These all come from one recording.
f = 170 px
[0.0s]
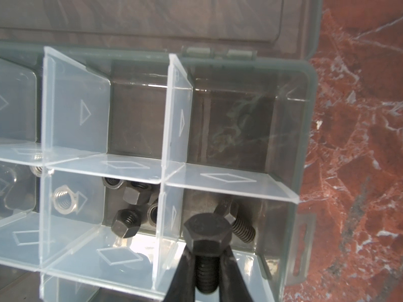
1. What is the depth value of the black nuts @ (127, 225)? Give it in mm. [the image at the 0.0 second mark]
138
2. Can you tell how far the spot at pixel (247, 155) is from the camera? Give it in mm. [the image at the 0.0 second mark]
141
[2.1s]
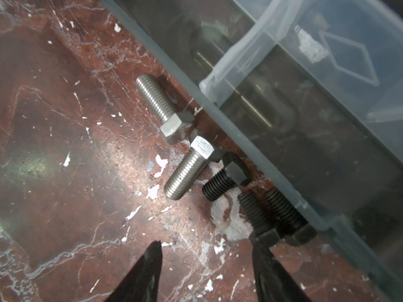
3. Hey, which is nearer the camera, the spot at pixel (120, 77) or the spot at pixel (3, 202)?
spot at pixel (120, 77)
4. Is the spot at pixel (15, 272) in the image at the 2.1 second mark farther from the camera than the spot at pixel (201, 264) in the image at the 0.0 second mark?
Yep.
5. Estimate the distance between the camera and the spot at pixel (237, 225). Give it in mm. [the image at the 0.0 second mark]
134
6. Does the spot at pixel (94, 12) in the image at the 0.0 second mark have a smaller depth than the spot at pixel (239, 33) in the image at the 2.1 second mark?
Nope.
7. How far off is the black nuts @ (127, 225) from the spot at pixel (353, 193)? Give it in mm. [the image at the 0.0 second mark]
184
